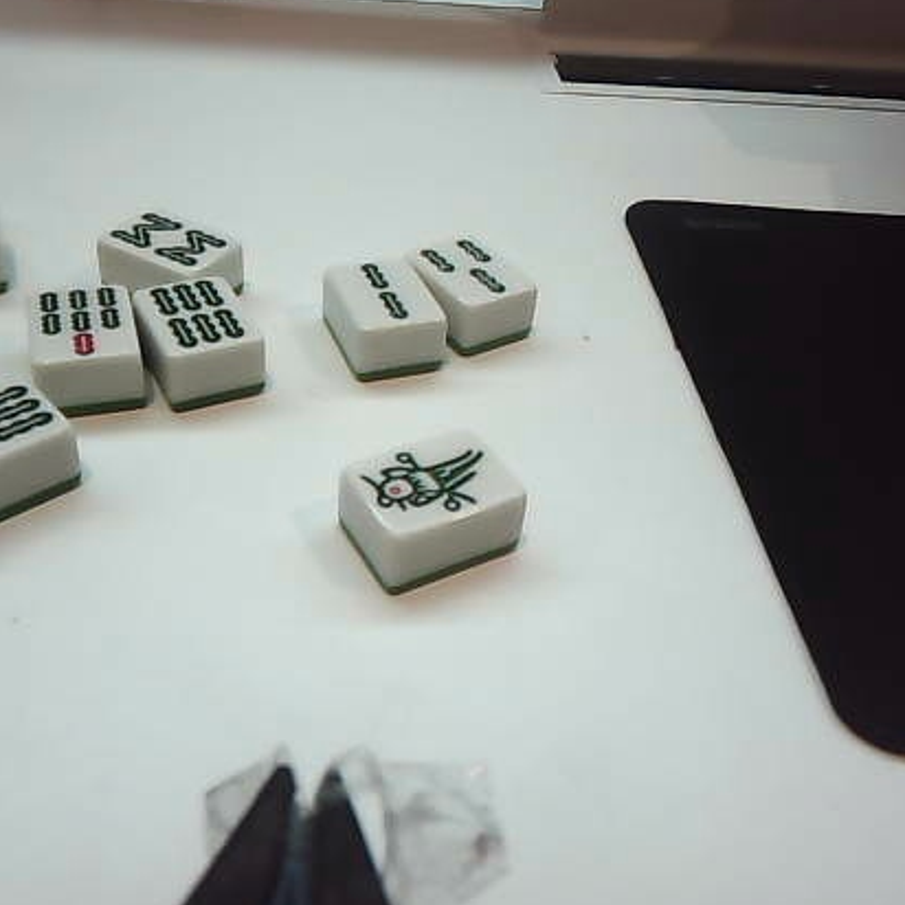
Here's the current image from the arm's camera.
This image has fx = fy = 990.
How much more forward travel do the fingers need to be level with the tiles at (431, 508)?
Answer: 15.4 cm
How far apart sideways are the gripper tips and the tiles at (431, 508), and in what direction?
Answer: 1.6 cm right
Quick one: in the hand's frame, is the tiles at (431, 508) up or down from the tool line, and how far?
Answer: 7.2 cm down
